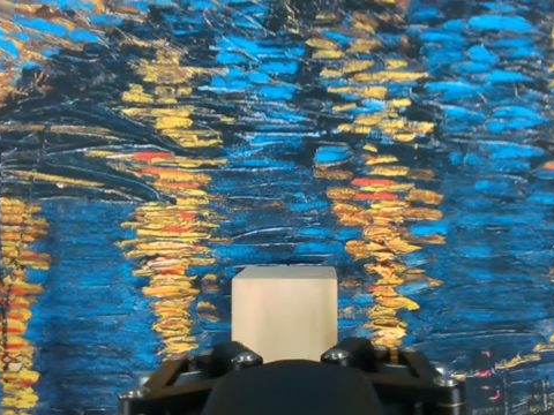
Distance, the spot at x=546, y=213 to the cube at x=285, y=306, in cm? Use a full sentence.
The spot at x=546, y=213 and the cube at x=285, y=306 sit about 18.2 cm from each other.
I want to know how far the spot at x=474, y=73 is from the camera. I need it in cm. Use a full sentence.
The spot at x=474, y=73 lies at roughly 33.3 cm from the camera.
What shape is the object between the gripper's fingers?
A cube
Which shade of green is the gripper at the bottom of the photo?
It's not green; it's black.
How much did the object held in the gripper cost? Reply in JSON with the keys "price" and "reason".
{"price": null, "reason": "The photo can't show what it cost."}
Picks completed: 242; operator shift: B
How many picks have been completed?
242 picks
